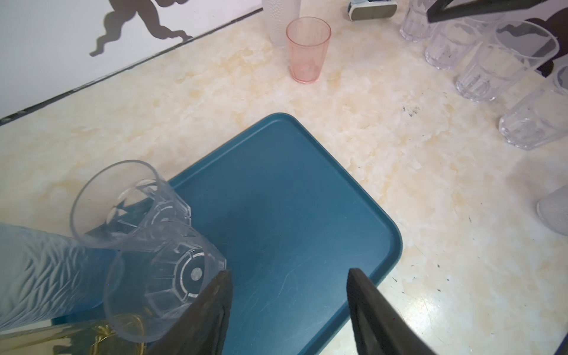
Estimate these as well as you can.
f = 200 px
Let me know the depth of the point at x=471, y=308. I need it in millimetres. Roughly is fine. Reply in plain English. The camera sees the point at x=471, y=308 at a depth of 231 mm.
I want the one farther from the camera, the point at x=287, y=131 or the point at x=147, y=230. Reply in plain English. Between the point at x=147, y=230 and the point at x=287, y=131, the one that lies farther from the camera is the point at x=287, y=131.
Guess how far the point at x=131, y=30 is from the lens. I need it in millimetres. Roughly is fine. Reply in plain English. The camera sees the point at x=131, y=30 at a depth of 407 mm.
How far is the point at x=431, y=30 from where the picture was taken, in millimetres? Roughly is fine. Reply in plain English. From the lens, the point at x=431, y=30 is about 411 mm away.
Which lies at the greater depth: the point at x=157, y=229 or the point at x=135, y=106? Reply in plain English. Of the point at x=157, y=229 and the point at x=135, y=106, the one with the larger depth is the point at x=135, y=106.
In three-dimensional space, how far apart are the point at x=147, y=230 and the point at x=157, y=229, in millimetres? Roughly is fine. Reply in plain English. The 3D distance between the point at x=147, y=230 and the point at x=157, y=229 comes to 8 mm.
